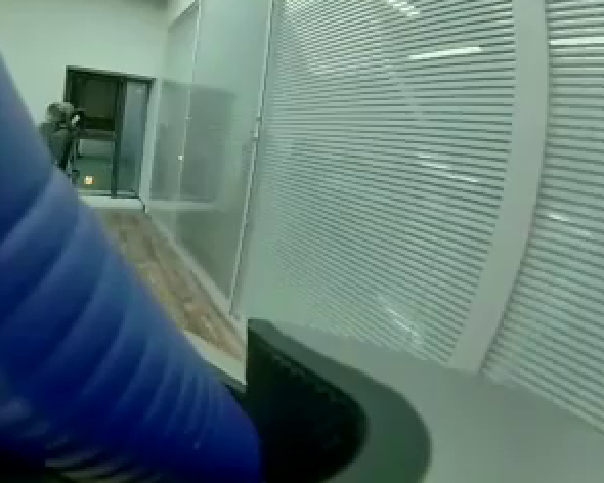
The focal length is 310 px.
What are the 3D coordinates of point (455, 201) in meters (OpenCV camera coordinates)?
(0.483, -0.107, 1.003)

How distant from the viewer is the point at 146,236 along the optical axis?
315.5 centimetres

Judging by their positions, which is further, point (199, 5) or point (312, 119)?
point (199, 5)

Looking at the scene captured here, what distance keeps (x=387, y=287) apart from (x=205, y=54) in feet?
7.927

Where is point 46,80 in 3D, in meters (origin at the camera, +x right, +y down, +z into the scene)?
(-3.231, -2.052, 2.710)

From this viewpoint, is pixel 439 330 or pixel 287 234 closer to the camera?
pixel 439 330

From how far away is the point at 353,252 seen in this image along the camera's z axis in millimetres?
1343

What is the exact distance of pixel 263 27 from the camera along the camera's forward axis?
1.677 m

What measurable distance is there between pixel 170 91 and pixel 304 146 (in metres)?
2.586

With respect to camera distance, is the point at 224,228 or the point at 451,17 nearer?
the point at 451,17

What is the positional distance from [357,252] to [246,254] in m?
0.855

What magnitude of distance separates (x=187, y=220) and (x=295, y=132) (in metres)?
1.644

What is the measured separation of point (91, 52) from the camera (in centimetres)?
293.4

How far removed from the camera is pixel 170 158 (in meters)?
3.156

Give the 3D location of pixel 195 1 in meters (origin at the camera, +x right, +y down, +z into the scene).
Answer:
(-0.932, -2.487, 2.477)

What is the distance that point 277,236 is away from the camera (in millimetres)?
1729

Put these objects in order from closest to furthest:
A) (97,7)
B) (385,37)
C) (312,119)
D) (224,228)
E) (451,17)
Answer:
(451,17) → (385,37) → (312,119) → (224,228) → (97,7)

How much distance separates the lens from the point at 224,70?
82.95 inches

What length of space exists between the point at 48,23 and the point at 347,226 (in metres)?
4.396

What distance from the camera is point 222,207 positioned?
2201mm

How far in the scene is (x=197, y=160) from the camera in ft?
8.380

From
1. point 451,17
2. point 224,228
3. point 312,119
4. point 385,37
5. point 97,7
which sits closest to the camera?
point 451,17

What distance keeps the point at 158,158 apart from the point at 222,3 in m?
2.212
